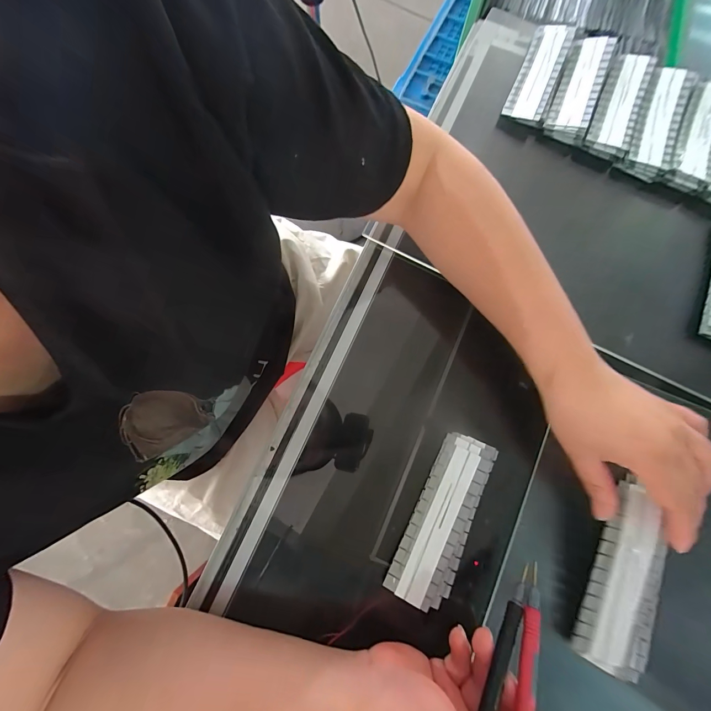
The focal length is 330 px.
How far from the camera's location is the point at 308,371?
0.30 metres

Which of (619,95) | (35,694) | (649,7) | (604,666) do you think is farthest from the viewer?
(649,7)

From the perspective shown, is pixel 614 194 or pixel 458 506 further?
pixel 614 194

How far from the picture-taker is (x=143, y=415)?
0.23m

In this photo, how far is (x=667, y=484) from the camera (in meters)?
0.21

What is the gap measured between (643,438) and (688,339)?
0.19 metres

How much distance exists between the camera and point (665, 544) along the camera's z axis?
0.781 ft

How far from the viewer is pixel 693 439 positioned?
220 millimetres

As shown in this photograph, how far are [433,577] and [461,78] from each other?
512mm

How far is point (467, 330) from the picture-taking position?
0.37 meters

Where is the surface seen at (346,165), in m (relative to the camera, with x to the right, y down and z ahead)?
(-0.005, -0.118, 0.203)

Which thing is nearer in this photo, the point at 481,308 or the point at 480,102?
the point at 481,308

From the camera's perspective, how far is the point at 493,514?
0.34 meters

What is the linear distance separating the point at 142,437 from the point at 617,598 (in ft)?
1.19

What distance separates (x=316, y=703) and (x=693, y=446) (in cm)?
29.5

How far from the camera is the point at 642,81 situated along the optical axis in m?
0.35

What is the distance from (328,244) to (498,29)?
1.072 ft

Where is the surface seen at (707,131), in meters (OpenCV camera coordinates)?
(0.369, -0.235, 0.343)

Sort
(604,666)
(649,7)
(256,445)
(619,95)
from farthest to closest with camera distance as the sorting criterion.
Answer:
(649,7) > (256,445) > (619,95) > (604,666)

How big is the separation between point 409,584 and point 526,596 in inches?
3.30

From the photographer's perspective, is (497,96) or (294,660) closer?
(294,660)

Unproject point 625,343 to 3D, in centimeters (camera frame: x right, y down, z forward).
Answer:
(25.1, -1.2, 30.5)

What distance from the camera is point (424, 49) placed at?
2.227 ft
